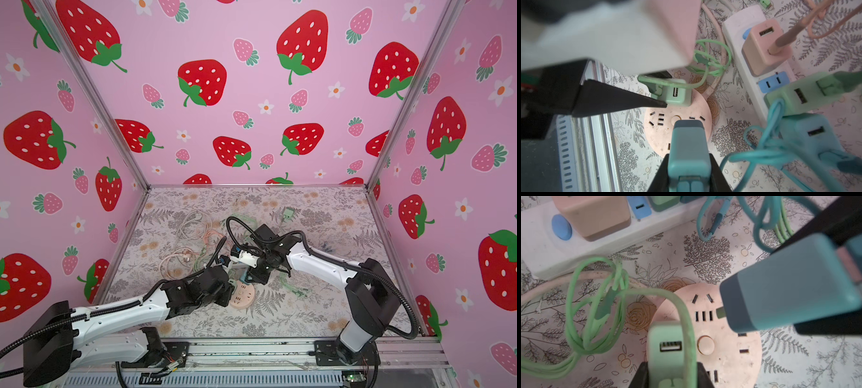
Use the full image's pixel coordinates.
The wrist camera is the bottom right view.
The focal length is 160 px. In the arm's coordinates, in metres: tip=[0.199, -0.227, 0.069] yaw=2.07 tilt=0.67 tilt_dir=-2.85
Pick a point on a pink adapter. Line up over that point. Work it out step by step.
Pink adapter: at (589, 197)
Where the gripper would land: (670, 372)
Offset right in the picture ≈ -0.049 m
Offset up in the picture ≈ 0.093 m
Picture right, in the arm's axes = (cos(yaw), sin(yaw)) = (cos(2.07), sin(2.07)) = (-0.479, 0.878)
Picture up, in the arm's axes = (-sin(yaw), cos(yaw)) = (-0.878, -0.479)
Move = offset right × picture right + offset up × picture up = -0.049 × (-0.479, 0.878) + 0.093 × (-0.878, -0.479) = (-0.058, -0.088) m
Target = tip + move = (0.199, -0.227) + (-0.058, -0.088) = (0.141, -0.315) m
Distance to move = √((-0.058)² + (-0.088)²) = 0.105 m
Lined up before moving (within 0.02 m)? 0.105 ≥ 0.02, so no
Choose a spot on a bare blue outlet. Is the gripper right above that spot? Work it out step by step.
Bare blue outlet: at (637, 200)
Where the gripper would land: (670, 372)
Offset right in the picture ≈ -0.025 m
Offset up in the picture ≈ 0.126 m
Picture right, in the arm's axes = (cos(yaw), sin(yaw)) = (cos(2.07), sin(2.07)) = (-0.479, 0.878)
Picture up, in the arm's axes = (-sin(yaw), cos(yaw)) = (-0.878, -0.479)
Move = offset right × picture right + offset up × picture up = -0.025 × (-0.479, 0.878) + 0.126 × (-0.878, -0.479) = (-0.099, -0.082) m
Target = tip + move = (0.199, -0.227) + (-0.099, -0.082) = (0.100, -0.309) m
Distance to move = √((-0.099)² + (-0.082)²) = 0.129 m
Lined up (within 0.02 m)? 0.129 ≥ 0.02, so no
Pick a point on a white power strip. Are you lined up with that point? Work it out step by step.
White power strip: at (599, 240)
Where the gripper would land: (670, 372)
Offset right in the picture ≈ -0.055 m
Offset up in the picture ≈ 0.088 m
Picture right, in the arm's axes = (cos(yaw), sin(yaw)) = (cos(2.07), sin(2.07)) = (-0.479, 0.878)
Picture up, in the arm's axes = (-sin(yaw), cos(yaw)) = (-0.878, -0.479)
Move = offset right × picture right + offset up × picture up = -0.055 × (-0.479, 0.878) + 0.088 × (-0.878, -0.479) = (-0.051, -0.090) m
Target = tip + move = (0.199, -0.227) + (-0.051, -0.090) = (0.148, -0.317) m
Distance to move = √((-0.051)² + (-0.090)²) = 0.103 m
Lined up (within 0.02 m)? 0.103 ≥ 0.02, so no
